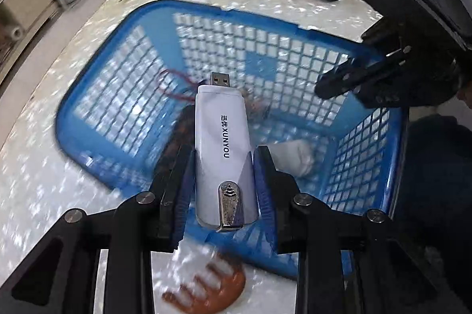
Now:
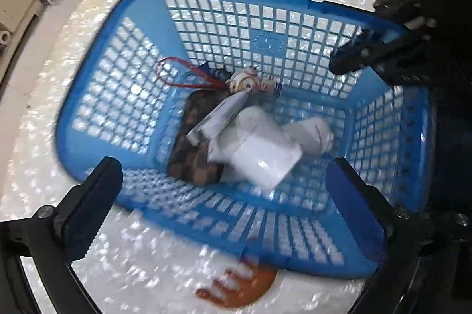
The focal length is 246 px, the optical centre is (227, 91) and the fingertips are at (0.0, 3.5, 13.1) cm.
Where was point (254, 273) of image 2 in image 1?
[222, 283]
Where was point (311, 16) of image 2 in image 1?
[299, 42]
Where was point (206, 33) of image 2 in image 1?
[206, 52]
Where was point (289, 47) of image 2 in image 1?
[278, 71]
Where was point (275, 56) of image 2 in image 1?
[266, 79]
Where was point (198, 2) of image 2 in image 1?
[202, 21]
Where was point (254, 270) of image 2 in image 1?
[223, 280]
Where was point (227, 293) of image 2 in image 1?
[193, 301]
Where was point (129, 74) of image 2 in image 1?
[132, 79]
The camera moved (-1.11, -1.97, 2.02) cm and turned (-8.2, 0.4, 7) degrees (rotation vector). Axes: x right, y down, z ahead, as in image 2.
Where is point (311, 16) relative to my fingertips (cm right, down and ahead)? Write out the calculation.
In image 1: (299, 42)
Lens distortion: too large to triangulate
Depth by eye ~ 16.9 cm
Right of the camera ~ 6.3 cm
Down from the camera ~ -5.6 cm
Offset = (right, down, depth) - fingertips = (6.3, -5.6, 16.9) - (0.0, 3.5, 13.1) = (6.3, -9.1, 3.8) cm
If I closed now, would that point be between the fingertips? no
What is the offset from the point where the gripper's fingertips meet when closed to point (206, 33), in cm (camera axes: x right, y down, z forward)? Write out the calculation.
In image 1: (206, 52)
Lens distortion: small
With the camera's turn undone = (206, 52) rotated by (8.2, -0.4, -7) degrees = (197, 18)
Disparity in y = 18 - 33 = -15 px
Pixels from centre = 18 - 91 = -73 px
Depth = (focal length * move down - pixels from centre * move ahead) / disparity = (246 * (-1.97) - (-73) * 2.02) / (-15) = (-484.62 - (-147.46)) / (-15) = -337.16 / (-15) = 22.5 cm
Right of the camera ~ -2.0 cm
Down from the camera ~ -5.5 cm
Offset = (right, down, depth) - fingertips = (-2.0, -5.5, 22.5) - (0.0, 3.5, 13.1) = (-2.0, -9.0, 9.4) cm
If I closed now, would that point be between the fingertips? no
